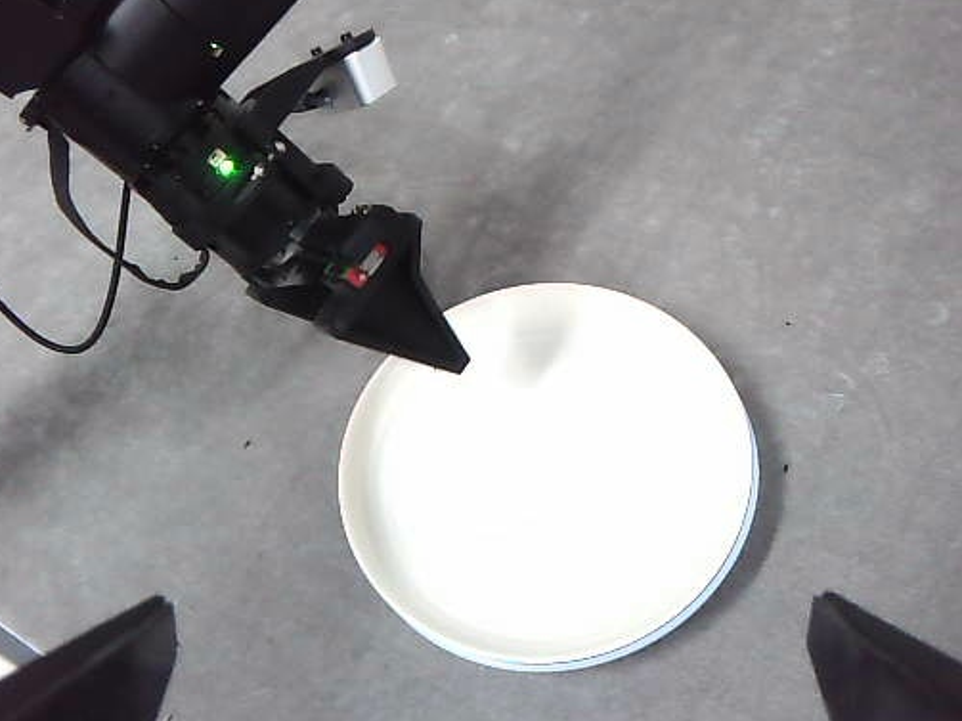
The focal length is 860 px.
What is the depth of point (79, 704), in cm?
9.8
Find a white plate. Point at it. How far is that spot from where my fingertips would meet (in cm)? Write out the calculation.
Where the fingertips would meet: pixel (498, 623), depth: about 12.3 cm
White plate: pixel (547, 473), depth: about 44.4 cm
Forward = object depth - fingertip depth = 44.4 - 12.3 = 32.1 cm
Right of the fingertips: about 2.8 cm
Down from the fingertips: about 0.0 cm
Total distance = sqrt(forward^2 + right^2 + down^2) = sqrt(32.1^2 + 2.8^2 + 0.0^2) = 32.2 cm
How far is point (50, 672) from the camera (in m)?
0.097
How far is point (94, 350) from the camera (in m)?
0.572
